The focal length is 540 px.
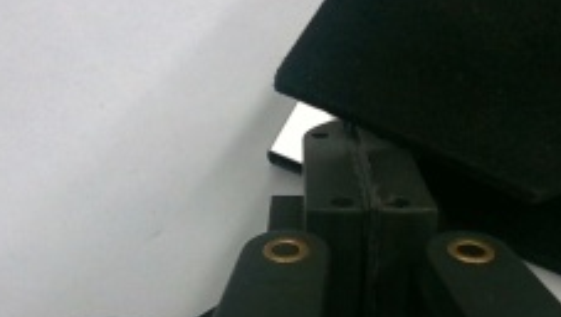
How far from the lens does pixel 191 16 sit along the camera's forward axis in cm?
14.0

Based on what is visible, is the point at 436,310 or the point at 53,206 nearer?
the point at 436,310

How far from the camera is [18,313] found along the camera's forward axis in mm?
105

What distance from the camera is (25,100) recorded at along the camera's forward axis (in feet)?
0.43

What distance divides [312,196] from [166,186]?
45 mm

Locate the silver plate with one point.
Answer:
(292,137)

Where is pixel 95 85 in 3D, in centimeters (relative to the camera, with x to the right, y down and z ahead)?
(-4.4, -1.7, 13.1)

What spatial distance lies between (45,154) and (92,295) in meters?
0.04

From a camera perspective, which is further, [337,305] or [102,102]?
[102,102]

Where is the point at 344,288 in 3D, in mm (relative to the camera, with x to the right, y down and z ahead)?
(10, 20, 81)

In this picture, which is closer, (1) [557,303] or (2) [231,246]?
(1) [557,303]

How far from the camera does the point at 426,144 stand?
0.09 metres

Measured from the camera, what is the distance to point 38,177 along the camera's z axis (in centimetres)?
12.0

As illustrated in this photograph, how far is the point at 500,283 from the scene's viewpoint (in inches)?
2.59

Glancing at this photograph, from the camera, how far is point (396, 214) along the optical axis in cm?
7.6

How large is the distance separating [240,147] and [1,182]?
52 millimetres

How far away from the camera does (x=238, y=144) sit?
120 mm

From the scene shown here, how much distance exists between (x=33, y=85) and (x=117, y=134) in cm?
2.7
